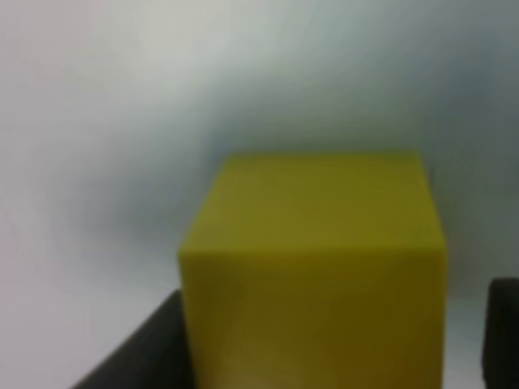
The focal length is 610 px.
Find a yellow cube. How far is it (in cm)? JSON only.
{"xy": [316, 250], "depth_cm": 9.3}
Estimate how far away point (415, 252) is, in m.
0.09
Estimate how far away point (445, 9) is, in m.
0.11
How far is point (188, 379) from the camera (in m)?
0.10
